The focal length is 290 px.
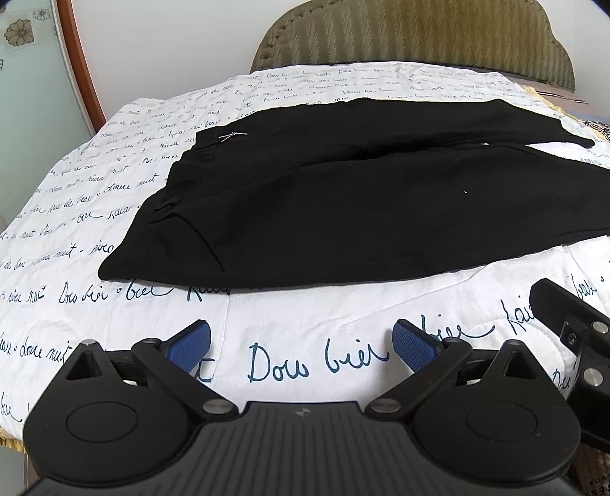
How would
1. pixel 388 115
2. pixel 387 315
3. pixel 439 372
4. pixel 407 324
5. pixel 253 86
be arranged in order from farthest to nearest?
1. pixel 253 86
2. pixel 388 115
3. pixel 387 315
4. pixel 407 324
5. pixel 439 372

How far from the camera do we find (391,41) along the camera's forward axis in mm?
968

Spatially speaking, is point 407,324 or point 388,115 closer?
point 407,324

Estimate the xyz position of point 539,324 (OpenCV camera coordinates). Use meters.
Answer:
(0.166, 0.050, 0.145)

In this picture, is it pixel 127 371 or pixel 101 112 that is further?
pixel 101 112

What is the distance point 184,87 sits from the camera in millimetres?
1060

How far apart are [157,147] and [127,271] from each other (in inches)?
13.47

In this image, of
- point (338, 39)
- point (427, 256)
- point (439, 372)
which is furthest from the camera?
point (338, 39)

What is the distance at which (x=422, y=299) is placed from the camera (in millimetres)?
177

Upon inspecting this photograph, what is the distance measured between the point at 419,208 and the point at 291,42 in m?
1.10

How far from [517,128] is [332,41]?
0.93 meters

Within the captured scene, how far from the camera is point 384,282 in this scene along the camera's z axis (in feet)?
0.63

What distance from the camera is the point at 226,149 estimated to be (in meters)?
0.40

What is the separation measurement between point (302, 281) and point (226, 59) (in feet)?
4.00

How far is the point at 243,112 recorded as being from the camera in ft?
1.70

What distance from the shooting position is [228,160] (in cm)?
36.1

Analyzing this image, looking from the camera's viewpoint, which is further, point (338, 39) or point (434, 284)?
point (338, 39)

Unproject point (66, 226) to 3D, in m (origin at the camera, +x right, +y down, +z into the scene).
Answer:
(-0.350, -0.041, 0.319)

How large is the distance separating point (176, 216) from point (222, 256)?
7.1 cm

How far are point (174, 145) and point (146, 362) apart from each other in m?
0.47

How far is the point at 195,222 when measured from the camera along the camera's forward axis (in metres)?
0.25

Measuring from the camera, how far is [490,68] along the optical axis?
3.467ft

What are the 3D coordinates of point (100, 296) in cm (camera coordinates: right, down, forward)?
(-18.6, 3.9, 21.5)
